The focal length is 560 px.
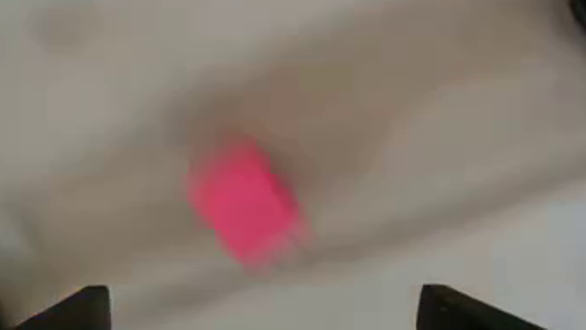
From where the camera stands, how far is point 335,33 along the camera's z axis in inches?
9.35

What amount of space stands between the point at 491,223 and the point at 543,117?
1.95 inches

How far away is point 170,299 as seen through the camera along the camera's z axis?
0.264m

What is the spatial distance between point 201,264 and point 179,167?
48mm

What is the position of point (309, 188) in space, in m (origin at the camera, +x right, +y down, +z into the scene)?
(0.007, 0.011, 0.254)

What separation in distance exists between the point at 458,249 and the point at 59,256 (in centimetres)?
18.7

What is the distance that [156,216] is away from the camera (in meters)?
0.253

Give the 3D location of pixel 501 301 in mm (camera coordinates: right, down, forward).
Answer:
(97, 65, 274)

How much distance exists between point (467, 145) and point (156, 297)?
6.20 inches

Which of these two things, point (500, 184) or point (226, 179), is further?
point (500, 184)

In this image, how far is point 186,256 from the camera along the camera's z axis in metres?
0.259

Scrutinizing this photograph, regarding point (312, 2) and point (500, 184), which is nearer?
point (312, 2)

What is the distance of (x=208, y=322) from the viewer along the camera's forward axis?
26.8 centimetres

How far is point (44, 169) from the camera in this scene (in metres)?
0.244

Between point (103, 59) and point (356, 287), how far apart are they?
154 millimetres

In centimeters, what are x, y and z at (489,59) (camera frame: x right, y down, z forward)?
(7.9, -4.2, 24.4)

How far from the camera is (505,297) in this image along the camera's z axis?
273 mm

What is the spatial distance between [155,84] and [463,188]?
0.142 metres

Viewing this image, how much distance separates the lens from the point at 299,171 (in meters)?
0.251

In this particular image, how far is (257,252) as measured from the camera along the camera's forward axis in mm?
224
